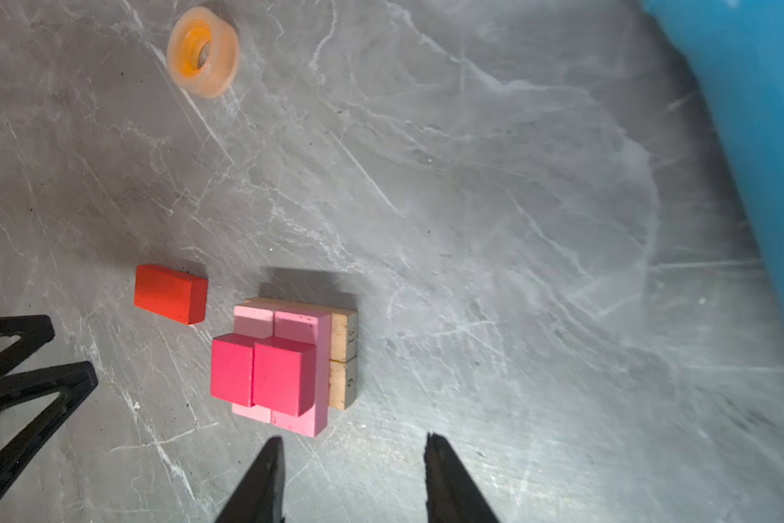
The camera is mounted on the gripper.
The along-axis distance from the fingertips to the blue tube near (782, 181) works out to 5.0 cm.
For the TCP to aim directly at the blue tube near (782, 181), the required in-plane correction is 13.6 cm right and 5.1 cm up.
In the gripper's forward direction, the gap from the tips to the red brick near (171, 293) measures 16.1 cm.
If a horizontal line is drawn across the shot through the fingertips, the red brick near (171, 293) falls above it.
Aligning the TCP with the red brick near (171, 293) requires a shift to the left.
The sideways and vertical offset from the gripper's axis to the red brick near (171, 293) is 12.9 cm left and 6.1 cm down.
